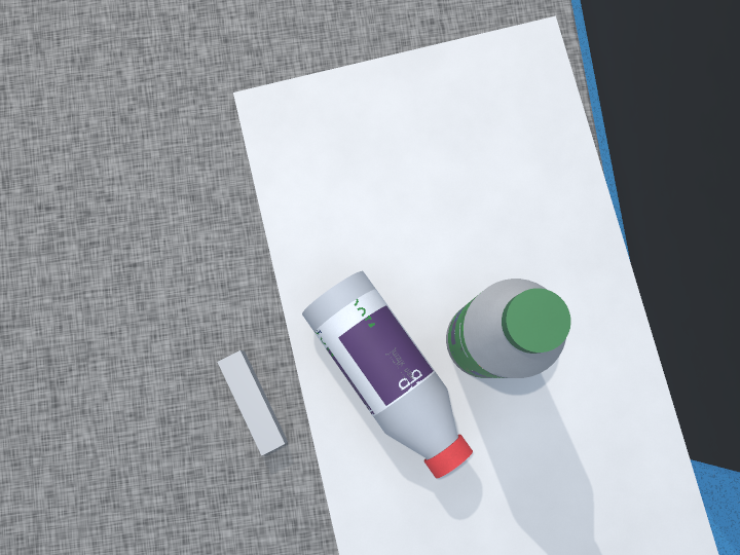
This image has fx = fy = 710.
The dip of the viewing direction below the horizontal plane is 82°.
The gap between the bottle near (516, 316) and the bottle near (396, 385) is 16 mm.
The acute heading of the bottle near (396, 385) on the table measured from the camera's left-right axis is 55°.
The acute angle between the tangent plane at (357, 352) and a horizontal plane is 22°.
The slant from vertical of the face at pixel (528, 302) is 90°.
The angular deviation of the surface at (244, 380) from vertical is 90°.
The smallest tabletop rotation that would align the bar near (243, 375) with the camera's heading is 23°.
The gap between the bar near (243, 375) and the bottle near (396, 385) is 50 mm.
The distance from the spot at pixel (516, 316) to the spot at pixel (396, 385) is 134 mm.
